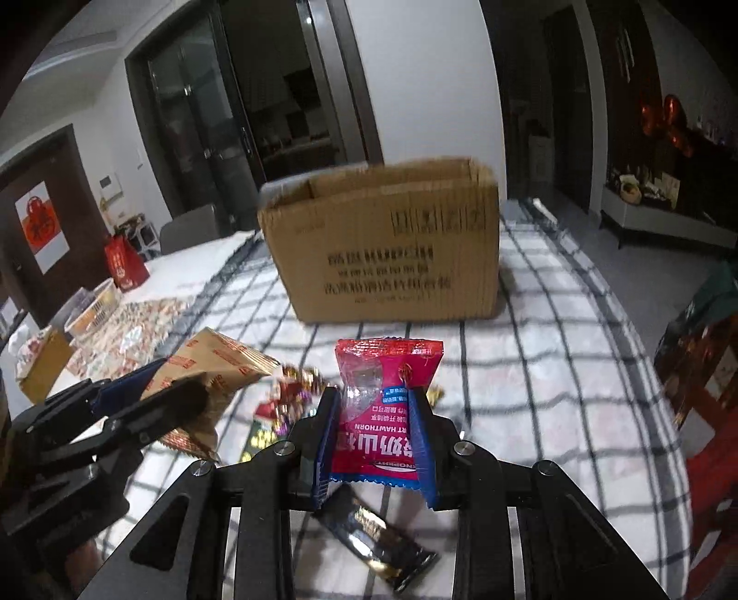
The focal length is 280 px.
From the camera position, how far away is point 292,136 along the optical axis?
3.14 m

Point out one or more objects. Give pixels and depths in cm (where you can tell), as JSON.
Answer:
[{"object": "red bag", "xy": [124, 263]}, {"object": "dark chocolate bar", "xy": [373, 535], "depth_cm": 15.4}, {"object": "red hawthorn snack packet", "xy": [385, 406], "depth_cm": 11.5}, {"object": "basket", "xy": [92, 309]}, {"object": "gold packet", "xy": [216, 369], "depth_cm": 12.0}]

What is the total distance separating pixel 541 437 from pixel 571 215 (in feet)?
8.82

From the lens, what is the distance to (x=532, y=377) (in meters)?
0.23

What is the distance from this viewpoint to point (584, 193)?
199.3 cm

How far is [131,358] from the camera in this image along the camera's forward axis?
0.40 metres

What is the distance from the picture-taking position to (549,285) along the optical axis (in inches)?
12.54

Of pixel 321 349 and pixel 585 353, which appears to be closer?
pixel 585 353

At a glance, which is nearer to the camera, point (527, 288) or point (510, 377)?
point (510, 377)

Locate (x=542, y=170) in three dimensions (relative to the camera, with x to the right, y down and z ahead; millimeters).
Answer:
(1987, -1740, 2594)

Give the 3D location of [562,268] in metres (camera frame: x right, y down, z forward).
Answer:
(0.272, -0.071, 0.340)

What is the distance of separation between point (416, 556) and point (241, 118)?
1862mm

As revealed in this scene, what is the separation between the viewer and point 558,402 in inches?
8.07

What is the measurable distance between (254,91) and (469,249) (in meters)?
4.08

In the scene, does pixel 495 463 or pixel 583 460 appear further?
pixel 583 460

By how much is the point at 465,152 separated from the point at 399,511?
1.40 meters

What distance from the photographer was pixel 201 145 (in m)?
1.34

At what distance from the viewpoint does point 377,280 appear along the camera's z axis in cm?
28.5
